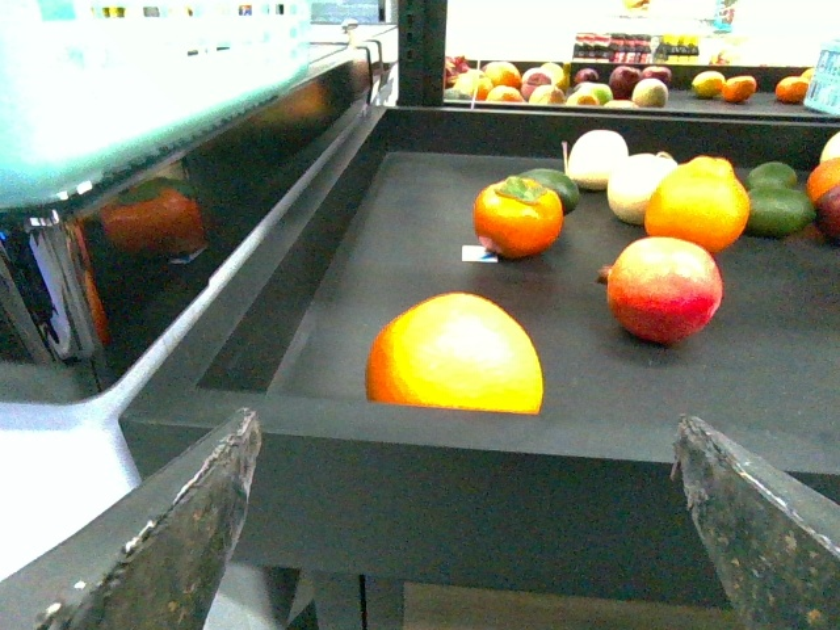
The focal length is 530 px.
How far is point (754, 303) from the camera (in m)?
0.460
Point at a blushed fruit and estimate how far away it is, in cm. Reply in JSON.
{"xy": [453, 356], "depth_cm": 25.1}
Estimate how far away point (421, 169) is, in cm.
78.4
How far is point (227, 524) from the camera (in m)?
0.087
